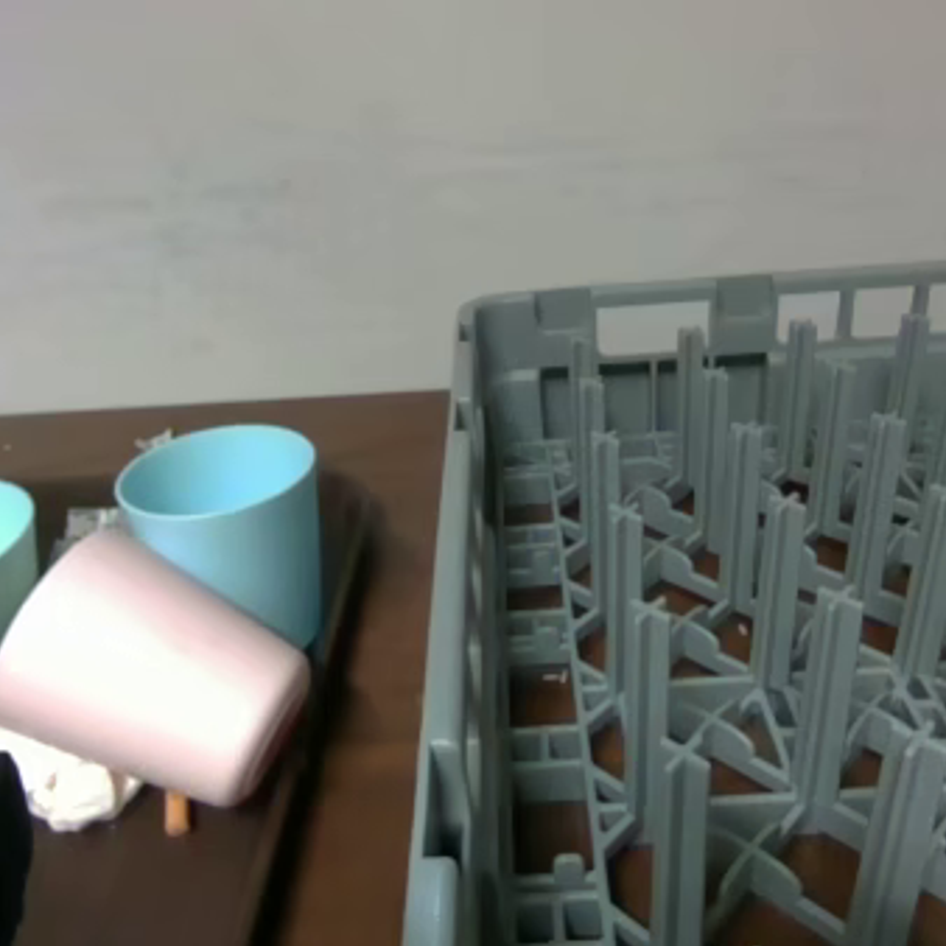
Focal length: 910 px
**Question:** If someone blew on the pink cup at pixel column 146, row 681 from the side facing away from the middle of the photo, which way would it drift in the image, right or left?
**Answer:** right

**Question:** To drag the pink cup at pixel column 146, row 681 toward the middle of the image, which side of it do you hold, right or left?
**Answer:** right

